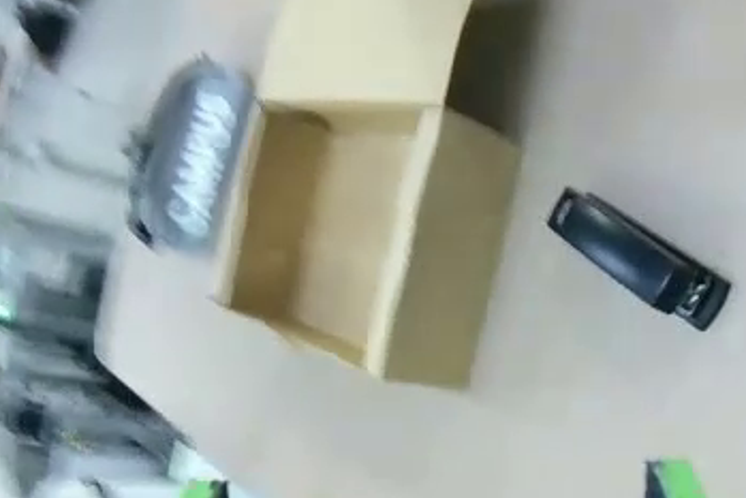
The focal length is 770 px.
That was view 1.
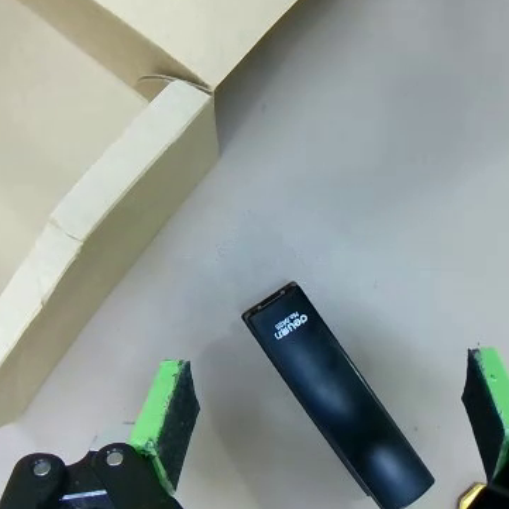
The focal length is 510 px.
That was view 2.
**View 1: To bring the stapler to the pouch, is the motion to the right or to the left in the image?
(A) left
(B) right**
(A)

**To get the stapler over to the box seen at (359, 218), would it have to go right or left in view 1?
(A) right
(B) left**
(B)

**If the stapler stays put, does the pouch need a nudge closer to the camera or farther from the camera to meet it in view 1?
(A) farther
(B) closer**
(B)

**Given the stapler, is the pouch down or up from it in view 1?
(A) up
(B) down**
(A)

